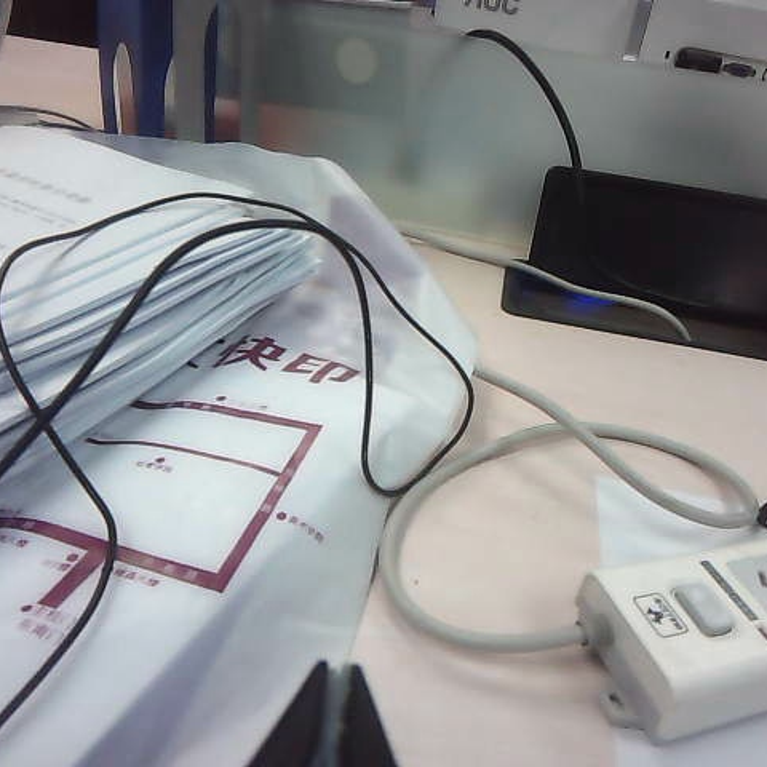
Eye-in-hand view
Q: Does the plastic bag at [93, 400] lie left or right of the jaws?
A: Left!
Q: Sideways move to line up with the grey button at [703, 608], please.
A: 11.5cm to the right or so.
Q: remaining gripper advance to the plastic bag at [93, 400]?
A: 19.5cm ahead.
Q: Looking down the gripper's axis, how far ahead of the tips is the grey button at [703, 608]?
A: 12.8cm forward.
